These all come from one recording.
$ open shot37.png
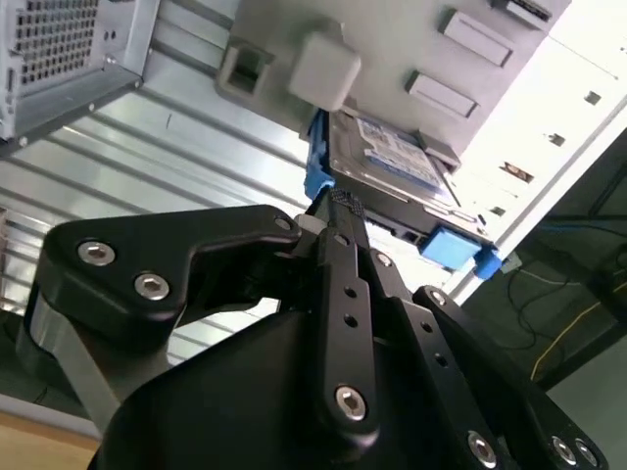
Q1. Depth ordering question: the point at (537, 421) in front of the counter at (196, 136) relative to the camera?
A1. Yes

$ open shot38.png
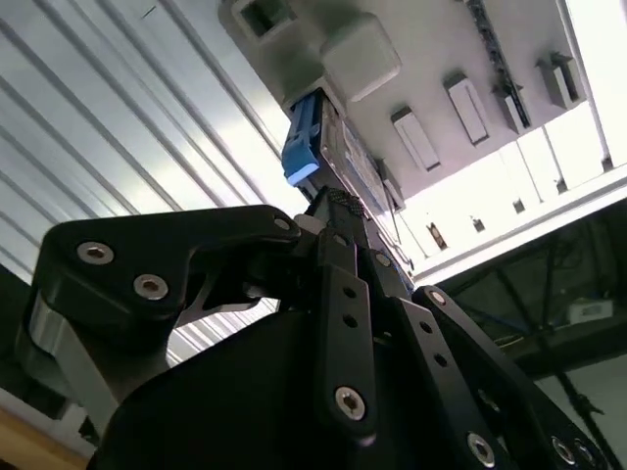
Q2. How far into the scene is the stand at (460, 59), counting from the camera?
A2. Roughly 29.4 cm

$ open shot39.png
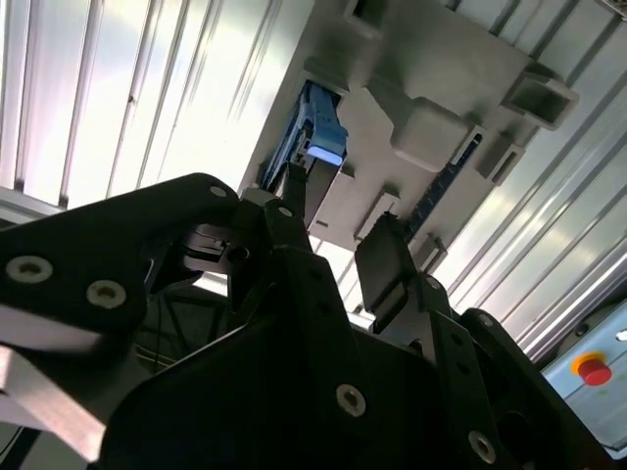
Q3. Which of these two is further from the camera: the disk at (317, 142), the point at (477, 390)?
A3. The disk at (317, 142)

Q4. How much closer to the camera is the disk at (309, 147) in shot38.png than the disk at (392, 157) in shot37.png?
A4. 6.4 cm

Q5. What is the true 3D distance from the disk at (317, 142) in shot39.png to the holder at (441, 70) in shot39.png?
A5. Roughly 18.5 cm

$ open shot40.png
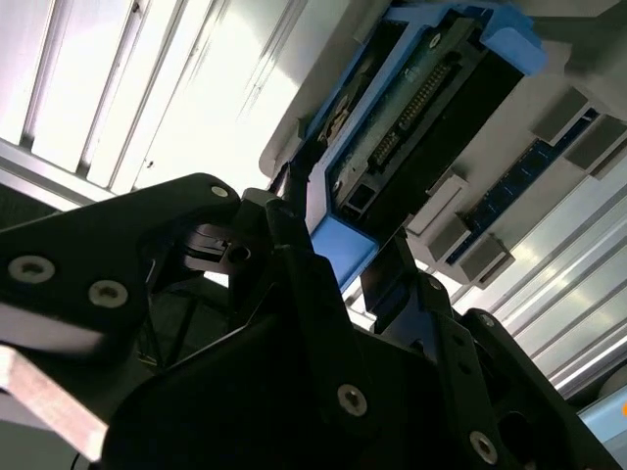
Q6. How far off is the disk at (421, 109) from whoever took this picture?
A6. Roughly 11.4 cm

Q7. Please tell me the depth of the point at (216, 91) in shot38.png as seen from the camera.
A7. Roughly 32.2 cm

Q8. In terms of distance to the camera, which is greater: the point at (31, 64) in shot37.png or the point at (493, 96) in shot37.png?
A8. The point at (493, 96) in shot37.png

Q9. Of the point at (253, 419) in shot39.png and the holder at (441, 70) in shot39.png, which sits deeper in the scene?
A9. The holder at (441, 70) in shot39.png

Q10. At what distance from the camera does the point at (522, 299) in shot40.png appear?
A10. Roughly 35.3 cm

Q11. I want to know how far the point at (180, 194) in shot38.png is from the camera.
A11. Roughly 37.6 cm

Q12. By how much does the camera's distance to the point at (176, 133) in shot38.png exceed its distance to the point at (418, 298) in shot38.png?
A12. Roughly 22.9 cm

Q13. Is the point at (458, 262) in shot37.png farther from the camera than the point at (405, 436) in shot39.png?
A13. Yes

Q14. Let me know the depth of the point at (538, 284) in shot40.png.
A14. Roughly 34.4 cm

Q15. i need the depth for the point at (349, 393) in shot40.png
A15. Roughly 6.5 cm

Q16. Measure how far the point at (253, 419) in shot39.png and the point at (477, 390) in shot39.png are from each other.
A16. Roughly 4.7 cm

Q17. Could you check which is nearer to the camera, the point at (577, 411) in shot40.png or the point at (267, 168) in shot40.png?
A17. The point at (267, 168) in shot40.png

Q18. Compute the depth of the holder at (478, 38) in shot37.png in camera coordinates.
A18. Roughly 28.4 cm

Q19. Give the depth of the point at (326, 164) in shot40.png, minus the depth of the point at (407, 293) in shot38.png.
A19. 3.5 cm

